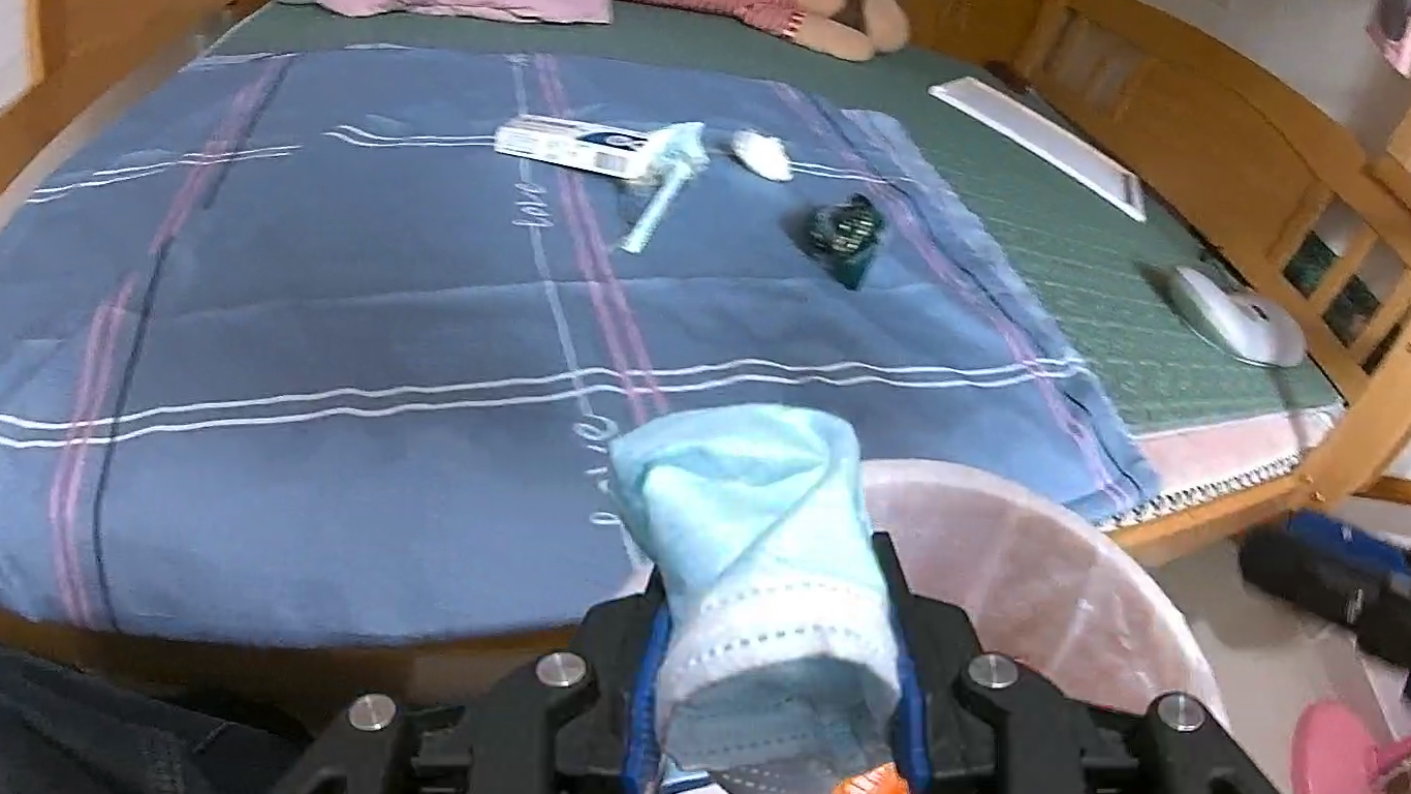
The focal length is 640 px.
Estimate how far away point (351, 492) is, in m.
0.25
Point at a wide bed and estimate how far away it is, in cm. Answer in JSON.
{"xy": [1017, 225], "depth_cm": 76.2}
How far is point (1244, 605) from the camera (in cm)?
96.3
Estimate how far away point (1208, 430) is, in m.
0.59
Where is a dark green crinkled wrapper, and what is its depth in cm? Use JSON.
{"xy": [846, 233], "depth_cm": 49.3}
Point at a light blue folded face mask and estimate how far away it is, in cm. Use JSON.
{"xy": [757, 546], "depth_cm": 9.0}
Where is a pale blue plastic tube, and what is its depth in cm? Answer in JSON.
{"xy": [664, 194], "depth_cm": 45.9}
